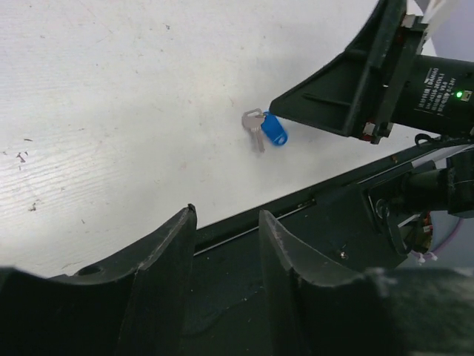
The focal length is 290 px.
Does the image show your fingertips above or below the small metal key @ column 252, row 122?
below
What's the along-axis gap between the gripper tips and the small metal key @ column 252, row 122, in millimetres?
about 198 mm
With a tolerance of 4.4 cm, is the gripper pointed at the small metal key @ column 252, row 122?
no
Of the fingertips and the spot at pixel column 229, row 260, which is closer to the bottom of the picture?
the spot at pixel column 229, row 260
